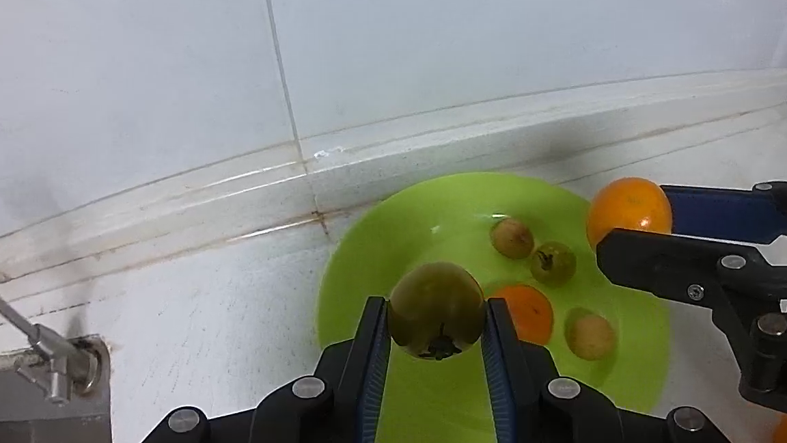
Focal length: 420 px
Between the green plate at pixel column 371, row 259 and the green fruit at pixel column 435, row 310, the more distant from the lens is the green plate.
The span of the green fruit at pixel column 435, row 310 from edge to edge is 26 mm.
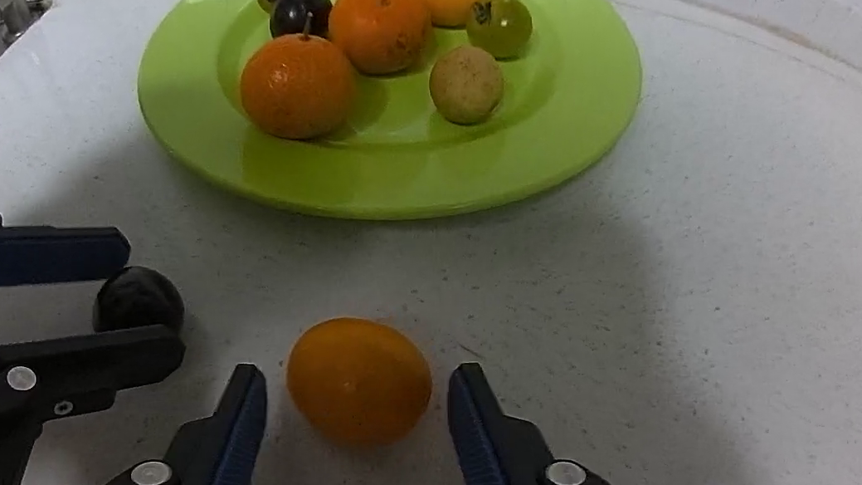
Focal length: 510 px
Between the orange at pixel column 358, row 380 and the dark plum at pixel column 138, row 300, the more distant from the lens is the dark plum.
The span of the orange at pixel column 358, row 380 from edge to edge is 35 mm.
